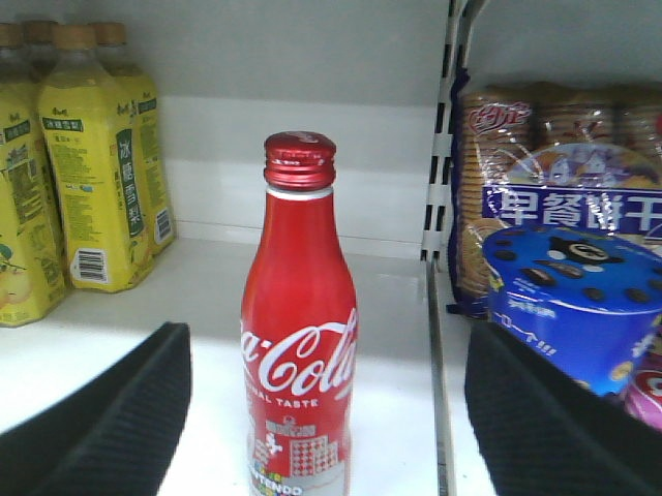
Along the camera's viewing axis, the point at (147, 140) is 47.5 centimetres out.
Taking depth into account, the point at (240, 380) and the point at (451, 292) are 20.8 centimetres apart.
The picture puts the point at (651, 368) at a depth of 30.7 centimetres.
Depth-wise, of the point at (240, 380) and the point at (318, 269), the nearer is the point at (318, 269).
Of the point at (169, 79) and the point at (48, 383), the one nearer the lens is the point at (48, 383).
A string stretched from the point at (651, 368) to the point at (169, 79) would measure 45.1 centimetres.
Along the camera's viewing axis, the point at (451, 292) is 45.9 centimetres out.
